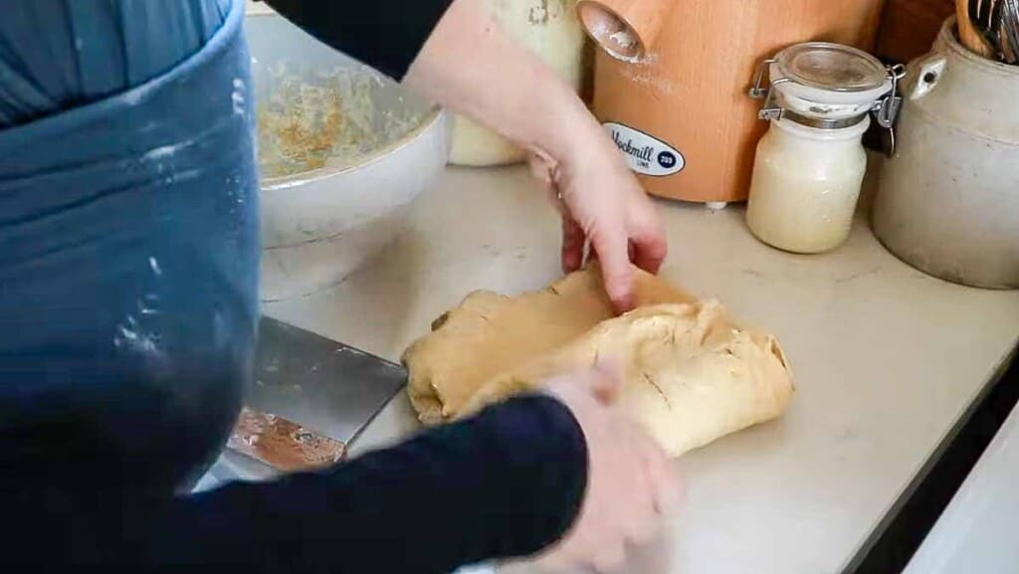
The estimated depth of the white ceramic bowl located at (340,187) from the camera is 1.47 meters.
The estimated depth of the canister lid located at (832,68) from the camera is 1.61 meters.
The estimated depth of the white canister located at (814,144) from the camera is 1.60 meters.
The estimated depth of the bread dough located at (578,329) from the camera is 1.50 meters.
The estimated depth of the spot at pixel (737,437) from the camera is 1.46 meters.
